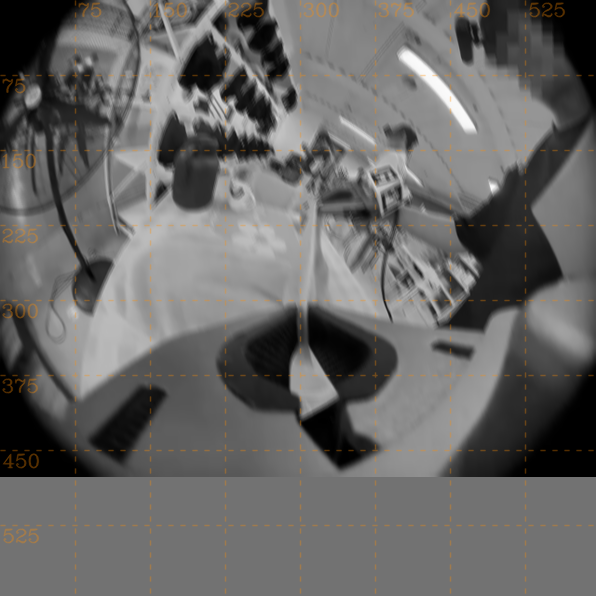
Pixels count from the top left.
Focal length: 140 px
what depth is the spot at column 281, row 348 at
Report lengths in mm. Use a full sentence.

The image puts the spot at column 281, row 348 at a depth of 78 millimetres.

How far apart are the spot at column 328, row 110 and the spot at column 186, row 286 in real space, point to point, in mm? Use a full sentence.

From the spot at column 328, row 110 to the spot at column 186, row 286 it is 5429 millimetres.

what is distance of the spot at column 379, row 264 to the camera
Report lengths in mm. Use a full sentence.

The distance from the camera to the spot at column 379, row 264 is 2965 millimetres.

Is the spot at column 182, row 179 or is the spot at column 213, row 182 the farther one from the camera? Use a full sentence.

Of the spot at column 182, row 179 and the spot at column 213, row 182, the more remote from the camera is the spot at column 213, row 182.

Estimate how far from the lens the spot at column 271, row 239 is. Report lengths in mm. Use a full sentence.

The spot at column 271, row 239 is at a depth of 468 millimetres.

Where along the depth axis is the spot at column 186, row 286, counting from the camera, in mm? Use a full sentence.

The distance between the camera and the spot at column 186, row 286 comes out to 207 millimetres.

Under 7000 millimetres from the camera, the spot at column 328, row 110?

Yes

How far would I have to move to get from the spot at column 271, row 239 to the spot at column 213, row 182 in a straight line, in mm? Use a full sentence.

As the crow flies, the spot at column 271, row 239 to the spot at column 213, row 182 is 265 millimetres.

